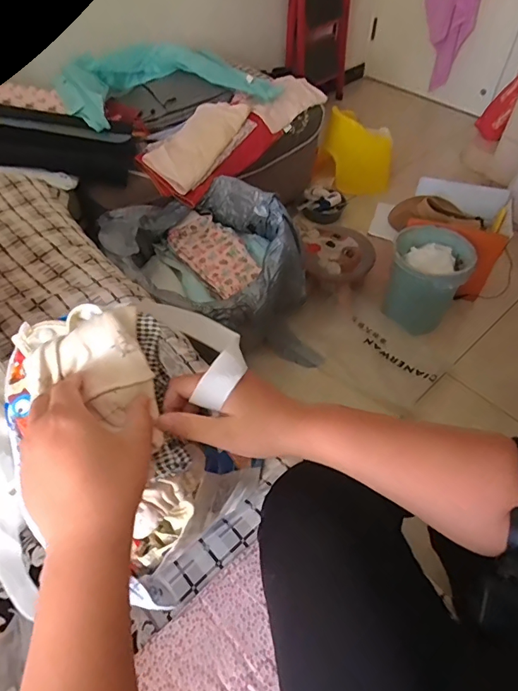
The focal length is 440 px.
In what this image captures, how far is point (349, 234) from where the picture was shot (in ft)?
5.031

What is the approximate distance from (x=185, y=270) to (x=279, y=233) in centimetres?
29.2

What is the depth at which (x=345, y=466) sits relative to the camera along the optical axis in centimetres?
32.9

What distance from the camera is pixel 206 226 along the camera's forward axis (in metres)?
1.400

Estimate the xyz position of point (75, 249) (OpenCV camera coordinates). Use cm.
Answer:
(-38.3, -20.0, 92.2)

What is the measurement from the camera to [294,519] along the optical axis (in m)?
0.439

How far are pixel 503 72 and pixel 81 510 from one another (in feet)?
9.405

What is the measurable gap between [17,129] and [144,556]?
1.229 meters

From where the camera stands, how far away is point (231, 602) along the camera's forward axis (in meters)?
0.521

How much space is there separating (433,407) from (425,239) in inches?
20.97

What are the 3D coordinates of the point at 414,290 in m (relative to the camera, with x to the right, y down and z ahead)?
(0.480, -0.168, 1.370)

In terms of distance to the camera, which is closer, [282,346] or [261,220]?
[261,220]

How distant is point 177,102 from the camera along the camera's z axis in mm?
1546

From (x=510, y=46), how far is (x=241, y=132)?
63.03 inches

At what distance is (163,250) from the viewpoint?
1.369 meters

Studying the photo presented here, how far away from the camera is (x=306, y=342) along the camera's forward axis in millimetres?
1438

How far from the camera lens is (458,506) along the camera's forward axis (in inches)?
11.94

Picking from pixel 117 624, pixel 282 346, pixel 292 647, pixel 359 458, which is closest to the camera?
pixel 117 624

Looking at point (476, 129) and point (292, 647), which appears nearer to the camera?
point (292, 647)

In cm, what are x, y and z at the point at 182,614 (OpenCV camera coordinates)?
(-9.0, 31.7, 51.5)

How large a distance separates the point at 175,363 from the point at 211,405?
0.283 ft

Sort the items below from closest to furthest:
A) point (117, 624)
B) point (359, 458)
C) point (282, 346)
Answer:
point (117, 624) → point (359, 458) → point (282, 346)

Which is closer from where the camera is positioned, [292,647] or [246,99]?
[292,647]
